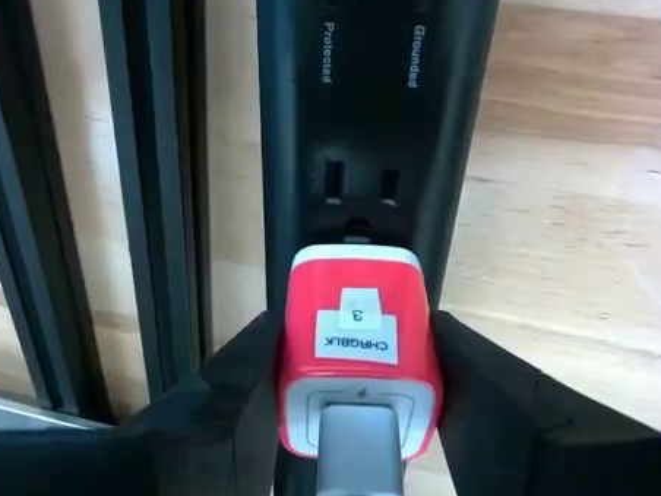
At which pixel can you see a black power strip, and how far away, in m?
(366, 116), 0.093 m

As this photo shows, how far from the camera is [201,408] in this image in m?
0.062

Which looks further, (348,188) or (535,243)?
(535,243)

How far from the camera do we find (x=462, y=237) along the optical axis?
0.149 m

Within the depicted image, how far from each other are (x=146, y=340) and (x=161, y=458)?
0.148 meters

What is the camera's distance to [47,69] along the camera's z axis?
0.143m

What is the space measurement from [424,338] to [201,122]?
0.310ft

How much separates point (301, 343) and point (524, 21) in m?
0.095

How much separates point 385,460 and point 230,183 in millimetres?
102

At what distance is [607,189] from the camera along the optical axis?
13.4 cm

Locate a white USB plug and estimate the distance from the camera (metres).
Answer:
(354, 451), 0.079 metres

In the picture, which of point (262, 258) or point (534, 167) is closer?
point (534, 167)

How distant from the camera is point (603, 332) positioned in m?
0.158

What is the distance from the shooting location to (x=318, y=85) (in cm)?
9.2

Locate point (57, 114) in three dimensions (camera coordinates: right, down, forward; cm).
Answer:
(-8.9, -4.4, 15.1)

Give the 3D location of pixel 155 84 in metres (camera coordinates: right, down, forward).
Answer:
(-0.047, -0.044, 0.125)

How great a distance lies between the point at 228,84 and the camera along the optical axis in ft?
0.447

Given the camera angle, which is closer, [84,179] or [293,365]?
[293,365]

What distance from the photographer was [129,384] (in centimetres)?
21.4
